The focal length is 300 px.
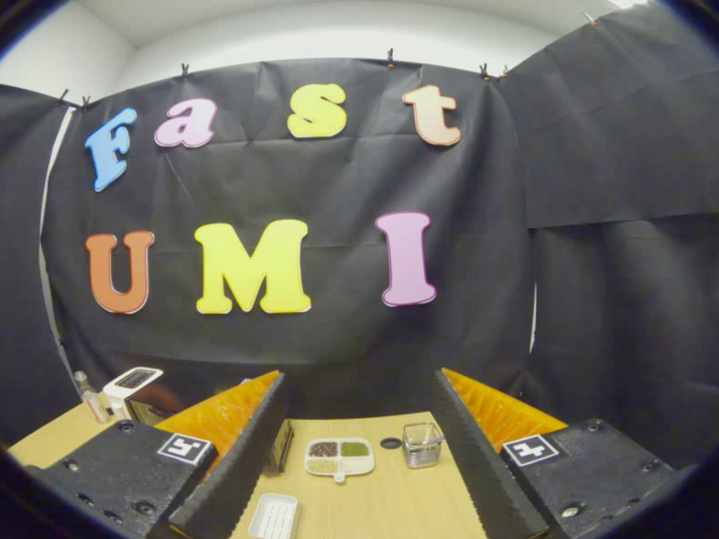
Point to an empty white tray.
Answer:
(275, 518)

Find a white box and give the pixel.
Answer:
(130,389)

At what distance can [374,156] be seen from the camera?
0.835m

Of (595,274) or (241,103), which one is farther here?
(241,103)

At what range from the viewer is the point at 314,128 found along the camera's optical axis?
2.672ft

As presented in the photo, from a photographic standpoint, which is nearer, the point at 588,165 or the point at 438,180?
the point at 588,165

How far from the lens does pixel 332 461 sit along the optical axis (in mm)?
525

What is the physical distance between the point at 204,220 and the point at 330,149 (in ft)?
1.498

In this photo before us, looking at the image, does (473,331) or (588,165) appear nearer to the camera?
(588,165)

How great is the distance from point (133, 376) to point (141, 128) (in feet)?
3.157

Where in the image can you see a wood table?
[375,522]

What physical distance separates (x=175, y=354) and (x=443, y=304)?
0.851 m

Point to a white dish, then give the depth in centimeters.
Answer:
(340,457), 54.6 centimeters

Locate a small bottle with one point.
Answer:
[91,398]

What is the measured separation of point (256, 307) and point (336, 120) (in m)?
0.701

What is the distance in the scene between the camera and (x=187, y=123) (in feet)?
2.465

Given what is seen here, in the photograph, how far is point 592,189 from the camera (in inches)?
22.98

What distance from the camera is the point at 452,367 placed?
2.752 ft

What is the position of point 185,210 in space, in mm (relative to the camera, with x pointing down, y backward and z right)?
(-207, -784, -542)

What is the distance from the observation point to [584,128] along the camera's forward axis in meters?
0.548

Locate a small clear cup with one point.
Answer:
[422, 445]

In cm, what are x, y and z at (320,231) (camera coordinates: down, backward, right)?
(-12.3, -83.4, -11.3)

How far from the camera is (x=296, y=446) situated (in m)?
0.594
